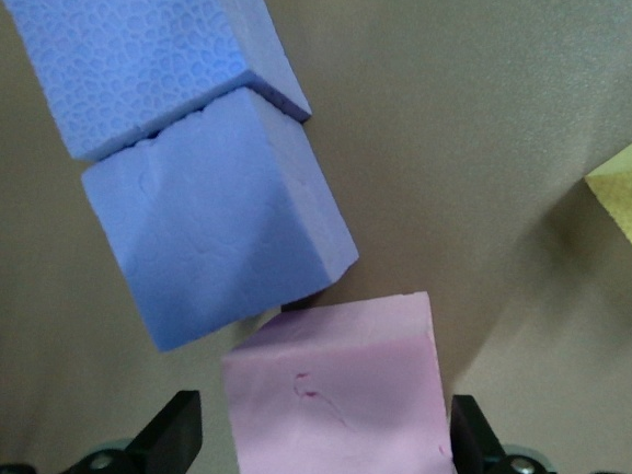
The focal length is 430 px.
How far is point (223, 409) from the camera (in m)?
0.192
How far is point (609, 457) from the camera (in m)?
0.169
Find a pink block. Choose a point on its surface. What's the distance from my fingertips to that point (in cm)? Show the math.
Where the fingertips would meet: at (327, 416), depth: about 16.4 cm
Pink block: at (334, 393), depth: about 11.9 cm
Ahead = object depth - fingertip depth = 11.9 - 16.4 = -4.5 cm
Right of the fingertips: about 0.5 cm
Down from the fingertips: about -2.4 cm
Straight-line distance = sqrt(ahead^2 + right^2 + down^2) = sqrt((-4.5)^2 + 0.5^2 + (-2.4)^2) = 5.1 cm
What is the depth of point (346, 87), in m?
0.167
